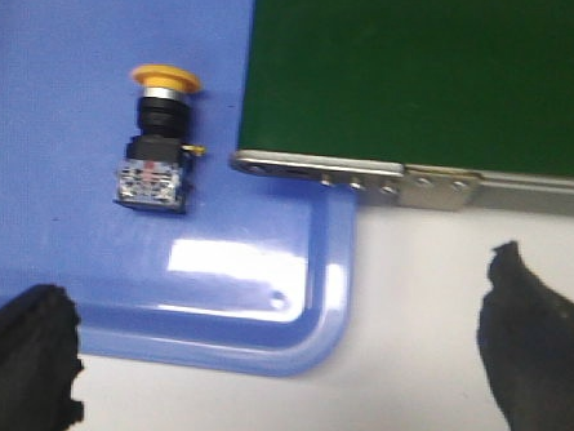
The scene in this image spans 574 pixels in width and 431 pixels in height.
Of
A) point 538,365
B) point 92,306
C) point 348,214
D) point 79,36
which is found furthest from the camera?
point 79,36

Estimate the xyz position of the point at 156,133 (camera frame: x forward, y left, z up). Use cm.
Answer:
(33.9, 7.0, 4.4)

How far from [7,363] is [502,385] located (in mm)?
80

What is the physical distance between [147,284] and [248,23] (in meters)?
0.165

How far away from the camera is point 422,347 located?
1.095ft

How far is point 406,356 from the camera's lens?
33.4cm

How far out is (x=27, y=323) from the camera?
0.322 ft

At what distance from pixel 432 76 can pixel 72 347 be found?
0.736 ft

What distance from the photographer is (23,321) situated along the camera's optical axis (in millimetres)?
98

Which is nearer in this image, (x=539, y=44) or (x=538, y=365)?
(x=538, y=365)

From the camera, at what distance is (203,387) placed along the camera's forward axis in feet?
1.113

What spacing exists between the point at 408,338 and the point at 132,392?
5.82 inches

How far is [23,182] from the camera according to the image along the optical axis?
371 millimetres

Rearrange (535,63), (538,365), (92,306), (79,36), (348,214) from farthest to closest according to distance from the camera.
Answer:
(79,36) → (92,306) → (348,214) → (535,63) → (538,365)

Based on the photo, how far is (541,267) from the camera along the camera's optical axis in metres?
0.338

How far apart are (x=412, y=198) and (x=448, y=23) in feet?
0.288

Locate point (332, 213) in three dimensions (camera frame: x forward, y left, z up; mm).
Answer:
(326, -23, 1)

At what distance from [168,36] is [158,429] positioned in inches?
8.83

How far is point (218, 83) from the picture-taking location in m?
0.372

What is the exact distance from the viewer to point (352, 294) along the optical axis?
1.121 ft

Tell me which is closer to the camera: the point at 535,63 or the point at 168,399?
the point at 535,63

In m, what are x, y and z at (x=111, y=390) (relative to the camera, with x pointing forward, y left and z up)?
(0.343, 0.093, -0.092)

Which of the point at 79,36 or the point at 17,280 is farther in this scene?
the point at 79,36
